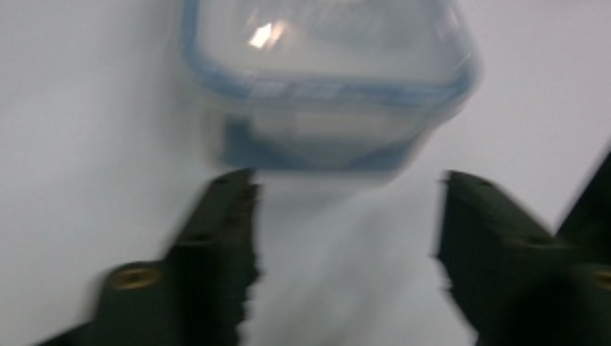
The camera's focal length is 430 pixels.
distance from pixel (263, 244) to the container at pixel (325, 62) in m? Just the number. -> 0.063
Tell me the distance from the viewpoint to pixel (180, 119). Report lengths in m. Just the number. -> 0.172
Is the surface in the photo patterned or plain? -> The surface is plain and pale, with no clear pattern.
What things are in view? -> A clear and blue container, a pale surface, two dark gripper fingers and a dark area at the right edge are in view.
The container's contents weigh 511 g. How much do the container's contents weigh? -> The container's contents weigh 511 g.
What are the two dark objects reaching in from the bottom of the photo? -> They are the fingers of the gripper.
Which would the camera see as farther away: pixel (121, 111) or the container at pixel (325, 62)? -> pixel (121, 111)
